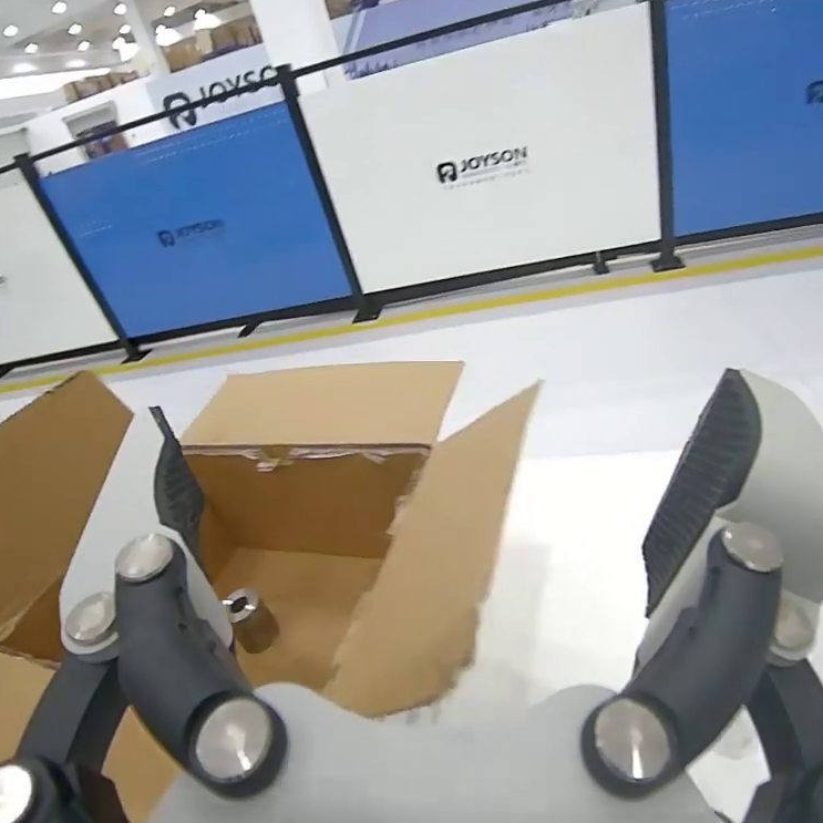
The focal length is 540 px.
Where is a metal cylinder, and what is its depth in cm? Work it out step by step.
Pixel: (256, 630)
Edges: (242, 590), (263, 650)
Span in pixels = sqrt((263 - 242)**2 + (650 - 590)**2) = 64 px
Physical span ~ 6.0 cm
Depth = focal length * physical span / span in pixels = 540 * 6.0 / 64 = 50.6 cm
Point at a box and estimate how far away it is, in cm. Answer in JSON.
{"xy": [364, 528], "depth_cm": 53.3}
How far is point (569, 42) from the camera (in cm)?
210.3
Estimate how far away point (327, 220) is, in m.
2.537
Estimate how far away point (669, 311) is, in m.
2.094
